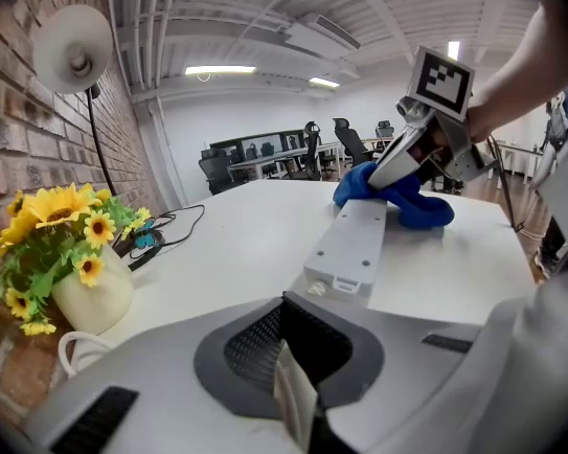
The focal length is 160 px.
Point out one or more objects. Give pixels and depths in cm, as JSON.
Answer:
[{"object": "power strip", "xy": [351, 248], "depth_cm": 13.5}]

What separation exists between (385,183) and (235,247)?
0.739 feet

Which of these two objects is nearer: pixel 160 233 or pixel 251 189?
pixel 160 233

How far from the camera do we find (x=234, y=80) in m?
2.601

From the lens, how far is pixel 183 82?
6.585ft

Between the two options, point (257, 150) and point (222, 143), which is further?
point (257, 150)

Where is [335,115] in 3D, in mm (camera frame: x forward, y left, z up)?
(4257, -1660, 3550)

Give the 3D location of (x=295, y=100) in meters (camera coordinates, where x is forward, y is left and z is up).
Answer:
(4.079, -0.373, 3.925)

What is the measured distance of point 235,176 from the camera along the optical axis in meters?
2.894

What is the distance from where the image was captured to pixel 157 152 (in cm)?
245.5

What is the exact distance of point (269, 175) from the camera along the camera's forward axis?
3603 millimetres

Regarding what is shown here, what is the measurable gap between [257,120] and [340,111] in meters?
2.661

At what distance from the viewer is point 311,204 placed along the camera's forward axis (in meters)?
0.316

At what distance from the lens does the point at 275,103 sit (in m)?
3.719

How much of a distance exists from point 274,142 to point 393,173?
4501 millimetres

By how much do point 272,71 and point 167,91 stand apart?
2413 mm

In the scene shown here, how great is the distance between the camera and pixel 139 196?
0.862 metres

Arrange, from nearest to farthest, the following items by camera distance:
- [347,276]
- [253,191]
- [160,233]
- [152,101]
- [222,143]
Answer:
[347,276] < [160,233] < [253,191] < [152,101] < [222,143]
